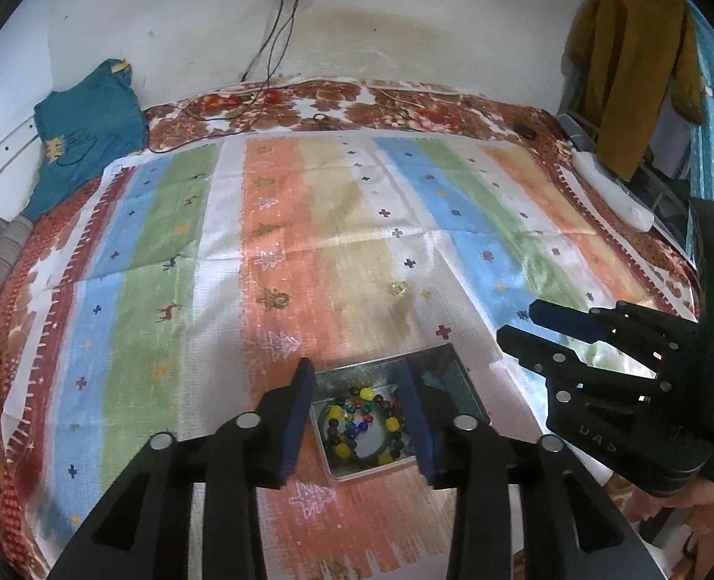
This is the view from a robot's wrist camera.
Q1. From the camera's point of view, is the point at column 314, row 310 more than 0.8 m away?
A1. no

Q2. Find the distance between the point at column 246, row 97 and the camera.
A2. roughly 0.756 m

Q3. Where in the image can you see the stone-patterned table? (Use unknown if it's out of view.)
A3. unknown

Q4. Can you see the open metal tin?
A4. yes

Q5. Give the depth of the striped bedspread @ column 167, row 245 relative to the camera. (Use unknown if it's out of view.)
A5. roughly 0.382 m

